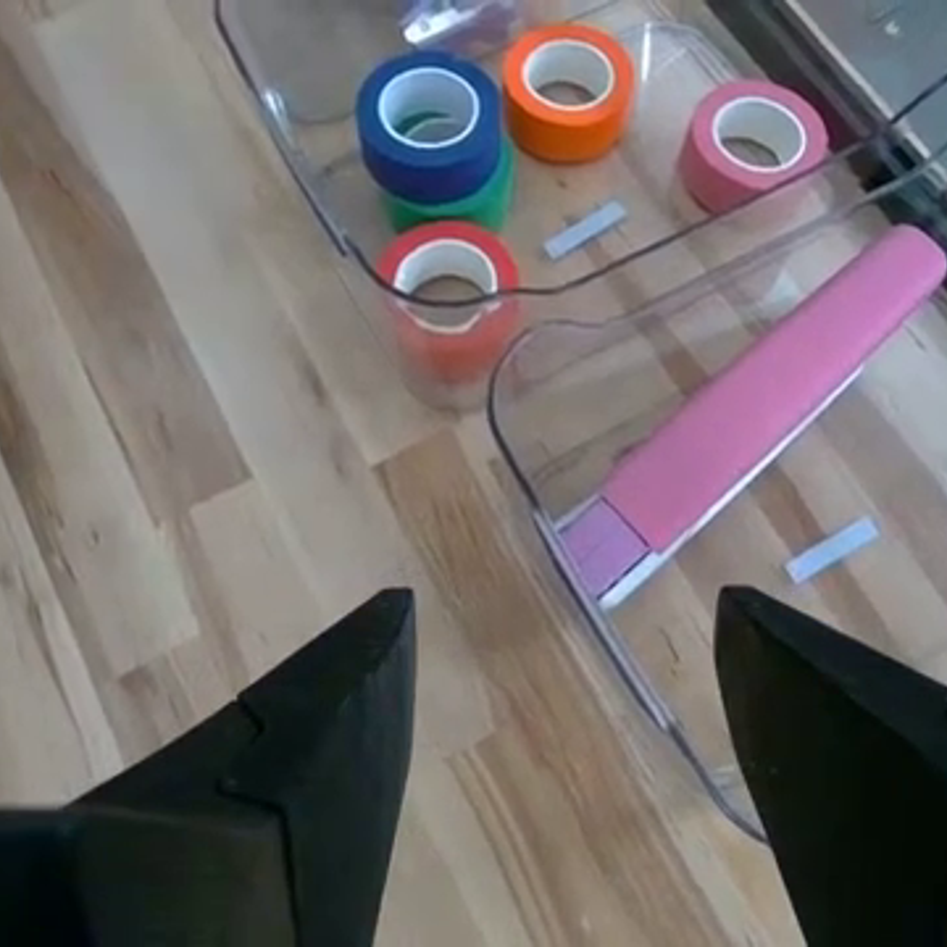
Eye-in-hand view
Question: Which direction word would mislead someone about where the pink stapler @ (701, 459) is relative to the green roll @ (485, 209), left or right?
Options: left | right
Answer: left

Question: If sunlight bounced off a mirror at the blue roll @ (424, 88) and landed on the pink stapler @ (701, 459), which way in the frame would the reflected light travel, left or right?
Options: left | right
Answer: right

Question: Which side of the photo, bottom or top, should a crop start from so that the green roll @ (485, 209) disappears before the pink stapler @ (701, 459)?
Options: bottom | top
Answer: top

